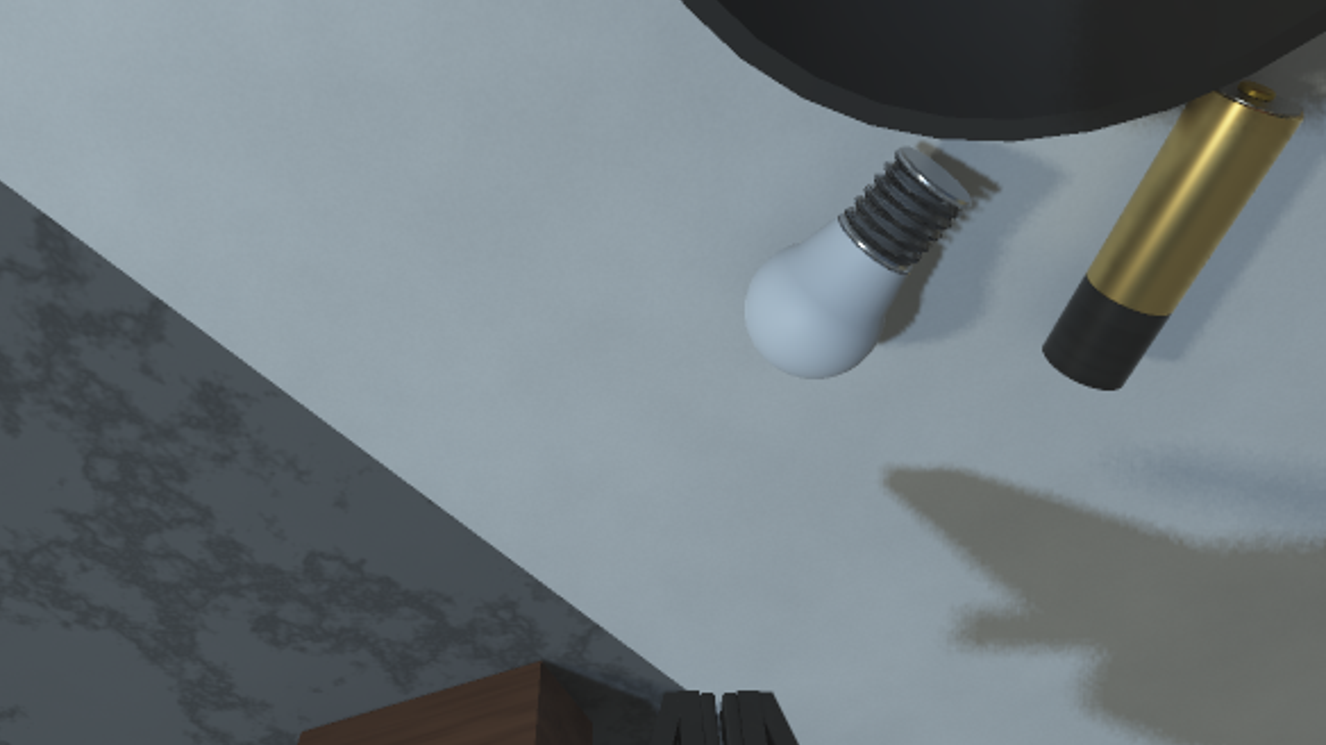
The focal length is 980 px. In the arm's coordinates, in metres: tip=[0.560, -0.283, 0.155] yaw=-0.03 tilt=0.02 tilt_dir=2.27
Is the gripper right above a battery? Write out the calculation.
Battery: pixel (1170, 230)
Going straight down, the gripper lands at: (685, 371)
Error right in the image ≈ 0.070 m
Error up in the image ≈ 0.038 m
Image right, in the arm's axes = (cos(yaw), sin(yaw)) = (cos(-0.03), sin(-0.03)) = (1.000, -0.030)
Image up, in the arm's axes = (-sin(yaw), cos(yaw)) = (0.030, 1.000)
Move = error right × image right + error up × image up = 0.070 × (1.000, -0.030) + 0.038 × (0.030, 1.000) = (0.071, 0.036) m
Target = tip + move = (0.560, -0.283) + (0.071, 0.036) = (0.631, -0.247) m
Length of the move = √(0.071² + 0.036²) = 0.080 m
Lined up (within 0.02 m)? 0.080 ≥ 0.02, so no
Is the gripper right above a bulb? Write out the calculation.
Bulb: pixel (850, 271)
Going straight down, the gripper lands at: (685, 371)
Error right in the image ≈ 0.022 m
Error up in the image ≈ 0.033 m
Image right, in the arm's axes = (cos(yaw), sin(yaw)) = (cos(-0.03), sin(-0.03)) = (1.000, -0.030)
Image up, in the arm's axes = (-sin(yaw), cos(yaw)) = (0.030, 1.000)
Move = error right × image right + error up × image up = 0.022 × (1.000, -0.030) + 0.033 × (0.030, 1.000) = (0.023, 0.032) m
Target = tip + move = (0.560, -0.283) + (0.023, 0.032) = (0.583, -0.251) m
Length of the move = √(0.023² + 0.032²) = 0.039 m
Lined up (within 0.02 m)? 0.039 ≥ 0.02, so no
